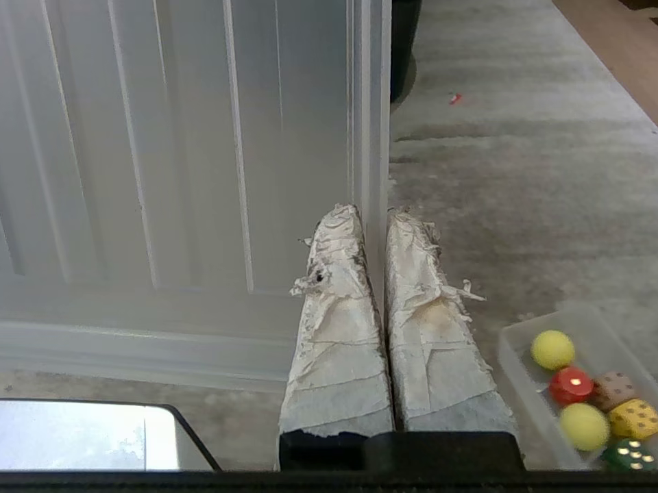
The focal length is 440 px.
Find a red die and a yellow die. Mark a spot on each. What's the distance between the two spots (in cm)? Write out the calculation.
Red die: at (571, 384), depth ≈ 68.2 cm
Yellow die: at (635, 420), depth ≈ 64.2 cm
Difference in the image plane ≈ 8.4 cm
Depth difference = 68.2 - 64.2 = 4.0 cm
Total distance = √(difference in the image plane² + depth difference²) = √(8.4² + 4.0²) = 9.3 cm
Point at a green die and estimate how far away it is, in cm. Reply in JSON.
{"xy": [626, 456], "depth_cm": 61.7}
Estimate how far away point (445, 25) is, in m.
1.666
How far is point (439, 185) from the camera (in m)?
1.069
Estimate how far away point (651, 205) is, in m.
1.003
